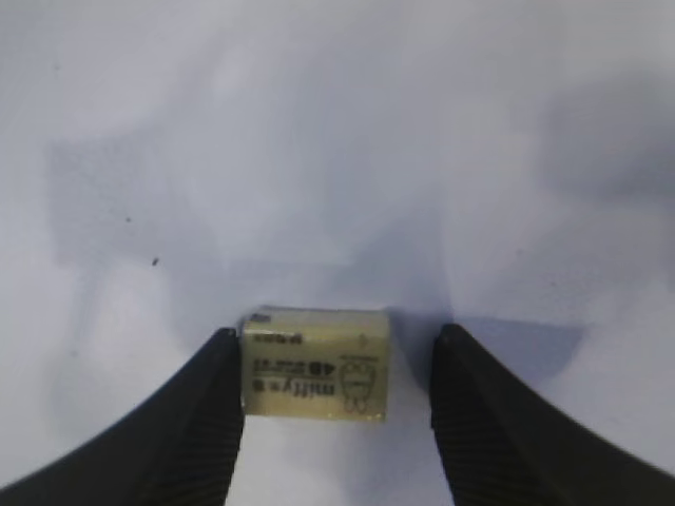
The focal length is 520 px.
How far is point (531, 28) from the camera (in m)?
0.106
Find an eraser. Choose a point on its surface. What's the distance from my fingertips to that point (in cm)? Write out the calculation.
Where the fingertips would meet: at (334, 341), depth ≈ 12.1 cm
Eraser: at (313, 377), depth ≈ 11.3 cm
Forward = object depth - fingertip depth = 11.3 - 12.1 = -0.8 cm
Right of the fingertips ≈ -0.4 cm
Down from the fingertips ≈ 0.6 cm
Total distance = √(forward² + right² + down²) = √((-0.8)² + (-0.4)² + 0.6²) = 1.1 cm
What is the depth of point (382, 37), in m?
0.108
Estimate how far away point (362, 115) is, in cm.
11.2
